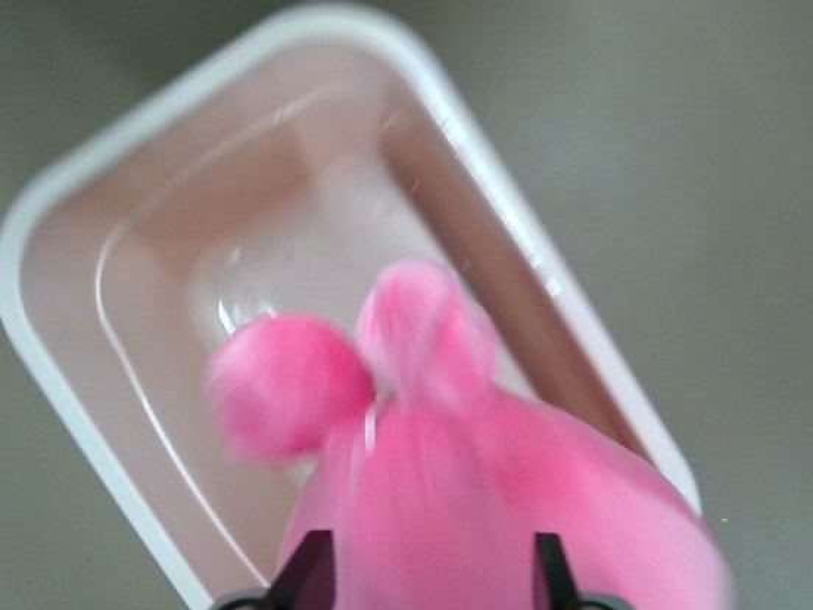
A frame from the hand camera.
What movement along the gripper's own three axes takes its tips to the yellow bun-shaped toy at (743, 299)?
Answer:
I'd need a view that shows the yellow bun-shaped toy, and this one doesn't.
How far are the gripper fingertips from the box at (162, 221)?
Answer:
The box at (162, 221) is located 30.4 centimetres from the end effector's fingertips.
Where in the image can you see the toy?
Answer:
(442, 488)
